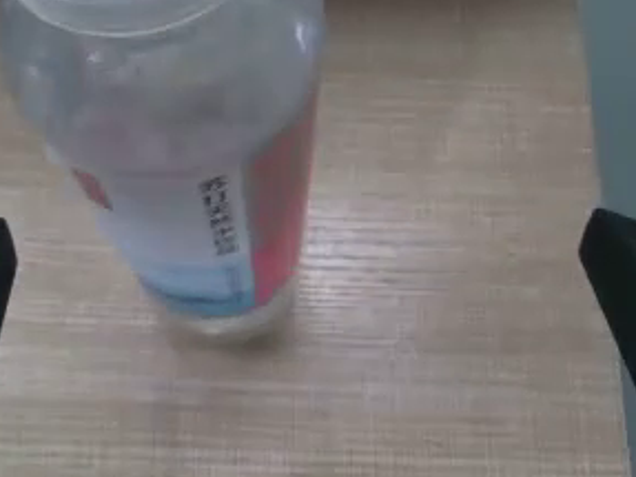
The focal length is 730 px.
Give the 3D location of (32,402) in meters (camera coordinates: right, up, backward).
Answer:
(-0.108, -0.062, -0.260)

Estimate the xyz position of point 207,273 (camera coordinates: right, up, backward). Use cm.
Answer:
(-2.8, -0.9, -17.9)

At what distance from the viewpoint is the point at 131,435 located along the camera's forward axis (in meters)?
0.259

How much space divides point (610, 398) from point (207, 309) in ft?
0.534

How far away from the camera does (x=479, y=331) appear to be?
0.287 metres

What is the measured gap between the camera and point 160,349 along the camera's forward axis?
0.271 metres

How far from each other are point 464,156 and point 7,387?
0.205 metres

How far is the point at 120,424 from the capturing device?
26.0cm

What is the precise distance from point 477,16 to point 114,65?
25.4 cm

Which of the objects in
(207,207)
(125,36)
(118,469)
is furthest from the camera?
(118,469)

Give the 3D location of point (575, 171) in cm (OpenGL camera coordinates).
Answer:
(10.4, 2.7, -31.1)

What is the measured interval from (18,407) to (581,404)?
8.35 inches

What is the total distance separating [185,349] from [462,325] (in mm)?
107

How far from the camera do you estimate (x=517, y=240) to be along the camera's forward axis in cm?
30.0

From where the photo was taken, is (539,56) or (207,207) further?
(539,56)

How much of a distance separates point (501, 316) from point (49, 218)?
7.25 inches

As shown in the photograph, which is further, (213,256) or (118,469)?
(118,469)

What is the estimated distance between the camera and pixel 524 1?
33.7 cm

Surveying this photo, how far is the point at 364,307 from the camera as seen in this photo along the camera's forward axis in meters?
0.285

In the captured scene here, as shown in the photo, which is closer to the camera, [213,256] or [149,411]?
[213,256]

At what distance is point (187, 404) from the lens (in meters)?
0.265

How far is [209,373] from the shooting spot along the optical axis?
270mm

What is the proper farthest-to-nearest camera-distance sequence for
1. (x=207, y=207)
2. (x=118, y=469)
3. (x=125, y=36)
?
1. (x=118, y=469)
2. (x=207, y=207)
3. (x=125, y=36)
